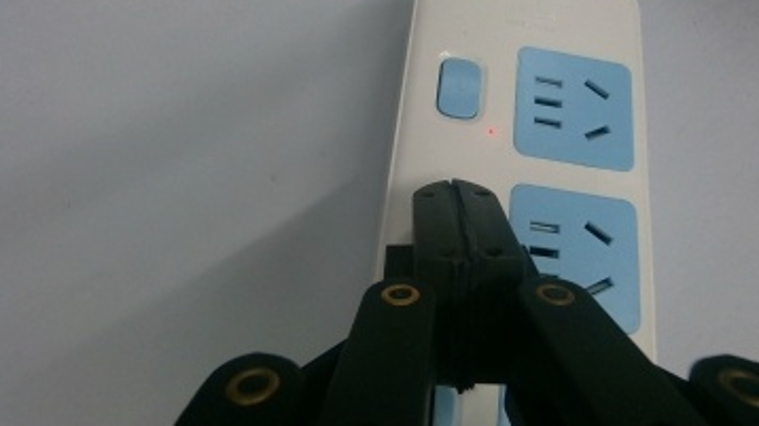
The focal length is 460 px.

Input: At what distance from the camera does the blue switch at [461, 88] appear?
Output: Seen from the camera, the blue switch at [461, 88] lies at a depth of 12.4 centimeters.
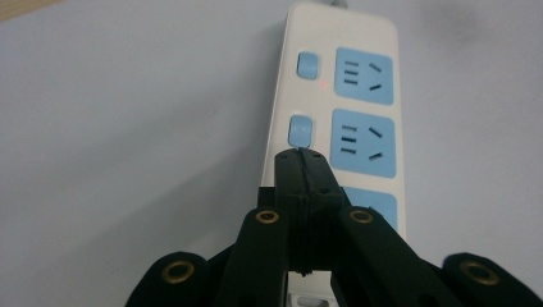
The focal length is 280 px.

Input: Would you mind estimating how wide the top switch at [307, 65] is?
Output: Side to side, the width of the top switch at [307, 65] is about 1.2 centimeters.
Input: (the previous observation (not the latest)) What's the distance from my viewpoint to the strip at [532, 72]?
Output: The range from the camera to the strip at [532, 72] is 12.8 centimeters.
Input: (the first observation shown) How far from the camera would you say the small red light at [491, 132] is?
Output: Along the camera's viewing axis, the small red light at [491, 132] is 12.1 centimeters out.
